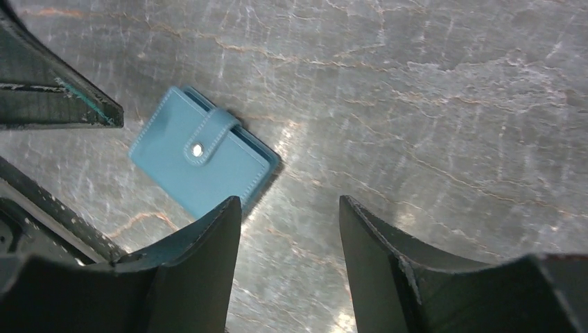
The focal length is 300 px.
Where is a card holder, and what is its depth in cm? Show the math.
Pixel: (201, 156)
Edges: (154, 114), (253, 201)
Span in pixels = sqrt((253 - 154)^2 + (201 - 114)^2) = 132 px
Physical span: about 10.5 cm
Depth = focal length * physical span / span in pixels = 300 * 10.5 / 132 = 23.9 cm
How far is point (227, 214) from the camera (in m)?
0.118
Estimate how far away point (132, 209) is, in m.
0.264
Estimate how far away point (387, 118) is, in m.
0.210
